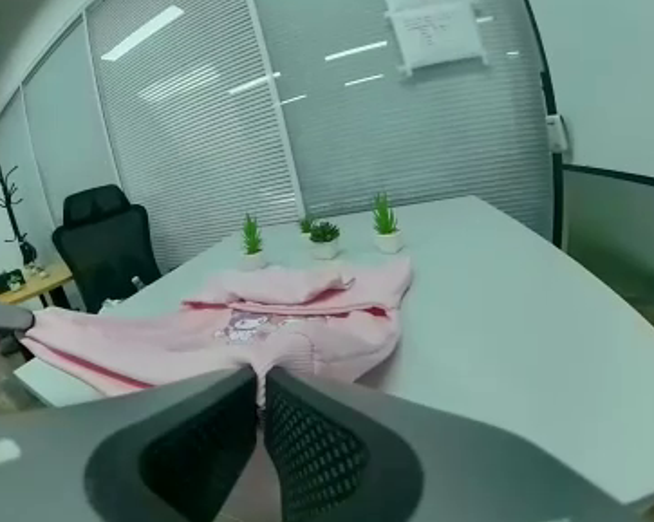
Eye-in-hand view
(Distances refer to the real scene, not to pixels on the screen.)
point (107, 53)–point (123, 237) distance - 114.3 cm
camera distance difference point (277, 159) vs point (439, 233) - 44.7 cm
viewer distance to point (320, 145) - 107.8 cm
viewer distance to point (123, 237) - 117.9 cm
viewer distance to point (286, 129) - 105.9 cm
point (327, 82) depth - 97.3 cm
